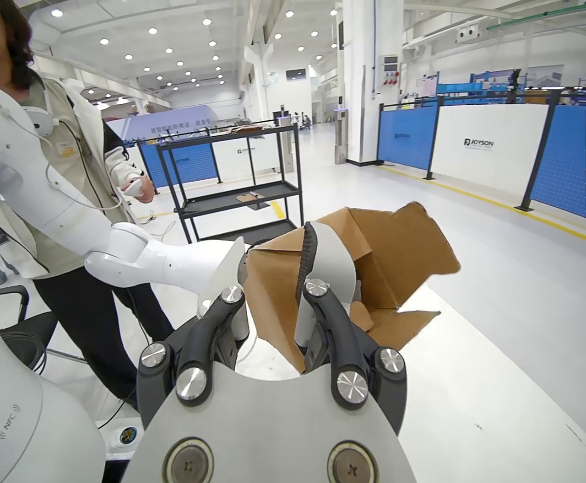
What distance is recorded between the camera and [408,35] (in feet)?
14.486

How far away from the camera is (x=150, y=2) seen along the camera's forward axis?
350.7 cm

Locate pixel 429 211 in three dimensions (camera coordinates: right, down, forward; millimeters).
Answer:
(1627, -277, 2264)

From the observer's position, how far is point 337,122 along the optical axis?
4.149 m

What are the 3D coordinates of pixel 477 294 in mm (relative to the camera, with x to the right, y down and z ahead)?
(1252, 353, 1282)

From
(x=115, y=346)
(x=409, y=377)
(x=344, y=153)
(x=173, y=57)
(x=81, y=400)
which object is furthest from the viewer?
(x=173, y=57)

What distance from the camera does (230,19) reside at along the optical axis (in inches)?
172.89

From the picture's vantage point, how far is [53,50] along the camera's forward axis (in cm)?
384.0

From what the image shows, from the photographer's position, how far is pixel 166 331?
1109 millimetres

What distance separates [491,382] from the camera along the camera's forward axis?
1.116 ft

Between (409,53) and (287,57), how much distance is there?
2.836 meters

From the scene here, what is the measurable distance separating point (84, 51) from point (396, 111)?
20.073ft

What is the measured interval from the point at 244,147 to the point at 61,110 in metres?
3.297

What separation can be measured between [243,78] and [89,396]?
20.761 feet

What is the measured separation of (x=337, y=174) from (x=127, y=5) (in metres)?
4.701

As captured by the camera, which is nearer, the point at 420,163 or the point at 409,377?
the point at 409,377

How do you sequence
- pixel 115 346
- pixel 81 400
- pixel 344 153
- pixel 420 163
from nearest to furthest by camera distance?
1. pixel 115 346
2. pixel 81 400
3. pixel 420 163
4. pixel 344 153

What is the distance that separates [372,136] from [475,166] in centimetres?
184.8

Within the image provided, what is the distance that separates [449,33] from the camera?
380.1 centimetres

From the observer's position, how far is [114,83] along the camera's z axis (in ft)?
15.643

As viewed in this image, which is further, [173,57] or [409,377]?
[173,57]

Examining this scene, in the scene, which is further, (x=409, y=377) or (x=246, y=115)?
(x=246, y=115)

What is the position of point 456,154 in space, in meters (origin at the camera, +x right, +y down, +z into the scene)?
(2.316, -1.084, 2.661)
